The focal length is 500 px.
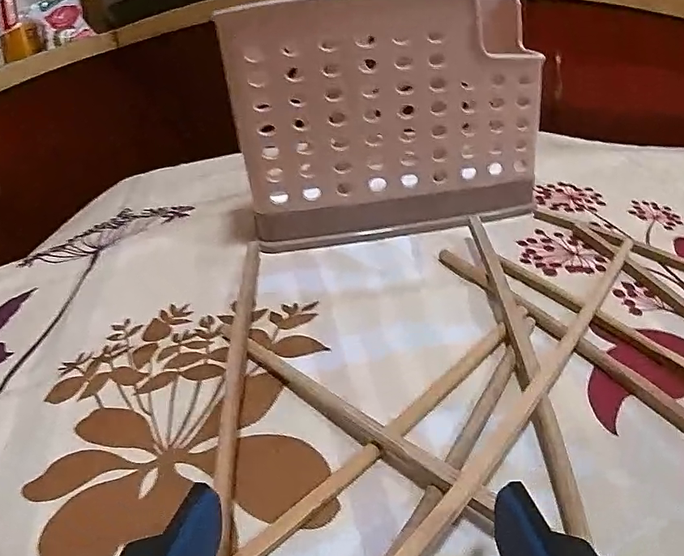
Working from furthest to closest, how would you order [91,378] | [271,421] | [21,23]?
[21,23] → [91,378] → [271,421]

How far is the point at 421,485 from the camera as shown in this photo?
0.151 meters

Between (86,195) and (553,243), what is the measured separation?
0.794 meters

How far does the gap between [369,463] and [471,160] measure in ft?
0.643

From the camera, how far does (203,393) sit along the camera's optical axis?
201mm

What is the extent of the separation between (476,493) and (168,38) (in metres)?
0.887

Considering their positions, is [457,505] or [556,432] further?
[556,432]

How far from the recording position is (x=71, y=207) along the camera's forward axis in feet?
2.547

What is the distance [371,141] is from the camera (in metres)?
0.274

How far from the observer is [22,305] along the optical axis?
0.296 m

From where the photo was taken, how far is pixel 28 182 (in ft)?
2.242

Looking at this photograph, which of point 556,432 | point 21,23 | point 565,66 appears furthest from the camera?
point 21,23

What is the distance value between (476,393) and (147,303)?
188 mm

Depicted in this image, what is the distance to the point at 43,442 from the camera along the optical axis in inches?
7.28

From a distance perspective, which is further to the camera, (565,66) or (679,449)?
(565,66)

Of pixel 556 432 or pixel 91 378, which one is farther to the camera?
pixel 91 378

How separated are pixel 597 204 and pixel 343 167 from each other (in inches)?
7.22

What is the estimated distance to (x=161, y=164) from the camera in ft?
3.107

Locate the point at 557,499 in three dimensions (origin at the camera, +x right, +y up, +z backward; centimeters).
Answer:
(6.9, -6.8, -13.7)

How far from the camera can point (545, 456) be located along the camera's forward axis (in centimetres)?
15.3

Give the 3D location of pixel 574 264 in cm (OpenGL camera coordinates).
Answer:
(12.7, 1.1, -25.6)

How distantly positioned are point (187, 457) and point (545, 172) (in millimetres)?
342

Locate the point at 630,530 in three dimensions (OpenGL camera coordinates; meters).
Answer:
(0.091, -0.075, -0.123)
